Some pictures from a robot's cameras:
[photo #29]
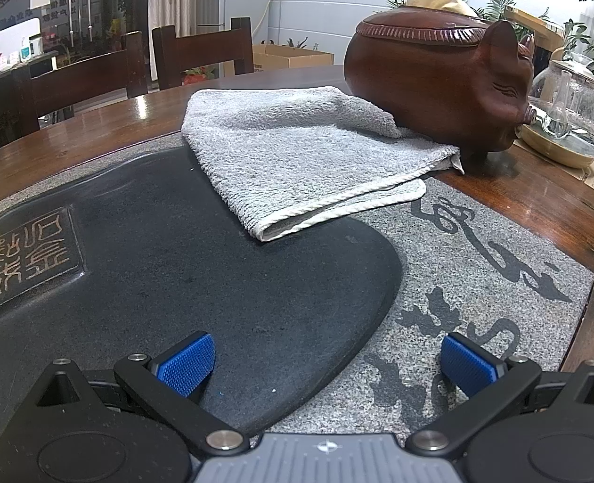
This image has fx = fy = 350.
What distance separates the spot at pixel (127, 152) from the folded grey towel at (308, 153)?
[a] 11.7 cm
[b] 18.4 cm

b

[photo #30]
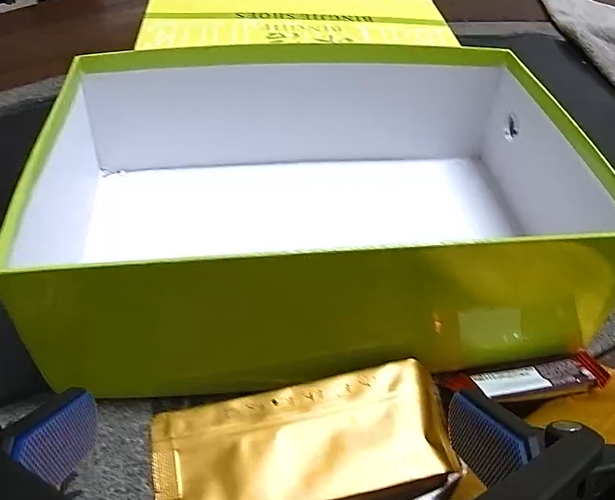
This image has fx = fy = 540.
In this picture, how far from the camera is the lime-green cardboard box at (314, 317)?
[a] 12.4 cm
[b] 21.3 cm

b

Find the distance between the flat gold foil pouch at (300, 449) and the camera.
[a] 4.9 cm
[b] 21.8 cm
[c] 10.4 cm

b

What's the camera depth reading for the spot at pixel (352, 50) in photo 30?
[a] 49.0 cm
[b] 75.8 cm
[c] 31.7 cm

c

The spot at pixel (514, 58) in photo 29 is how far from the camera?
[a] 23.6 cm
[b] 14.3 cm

a

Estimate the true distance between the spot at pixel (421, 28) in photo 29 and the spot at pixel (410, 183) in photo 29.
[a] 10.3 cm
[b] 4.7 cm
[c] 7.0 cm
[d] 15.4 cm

d

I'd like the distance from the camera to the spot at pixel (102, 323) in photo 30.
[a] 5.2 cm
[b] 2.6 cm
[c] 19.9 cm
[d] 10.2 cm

c

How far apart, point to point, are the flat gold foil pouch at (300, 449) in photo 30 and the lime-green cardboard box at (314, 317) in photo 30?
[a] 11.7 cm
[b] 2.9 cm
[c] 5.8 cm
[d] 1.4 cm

c

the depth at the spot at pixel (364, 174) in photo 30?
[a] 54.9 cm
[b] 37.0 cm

b

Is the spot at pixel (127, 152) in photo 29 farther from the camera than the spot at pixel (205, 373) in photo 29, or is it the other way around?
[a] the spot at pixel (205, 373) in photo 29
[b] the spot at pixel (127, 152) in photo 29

b

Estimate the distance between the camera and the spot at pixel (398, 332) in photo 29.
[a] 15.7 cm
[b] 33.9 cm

a

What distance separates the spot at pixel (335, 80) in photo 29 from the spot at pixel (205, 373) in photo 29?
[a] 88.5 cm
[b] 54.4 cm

b

